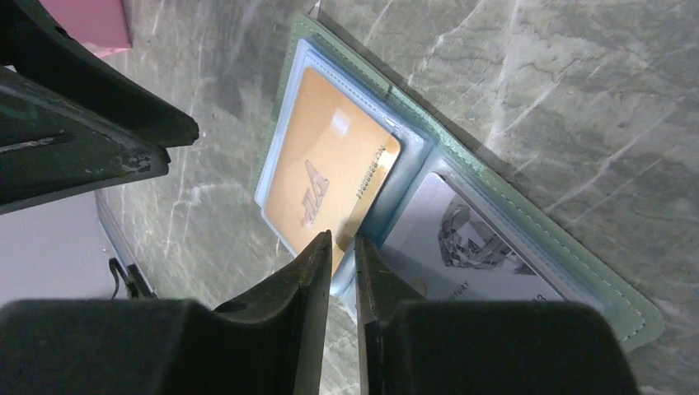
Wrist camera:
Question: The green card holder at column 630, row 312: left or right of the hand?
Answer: right

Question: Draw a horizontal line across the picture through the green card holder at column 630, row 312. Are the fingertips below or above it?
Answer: above

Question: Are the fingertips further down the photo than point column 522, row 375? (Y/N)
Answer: N

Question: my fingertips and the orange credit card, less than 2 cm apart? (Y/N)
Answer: N

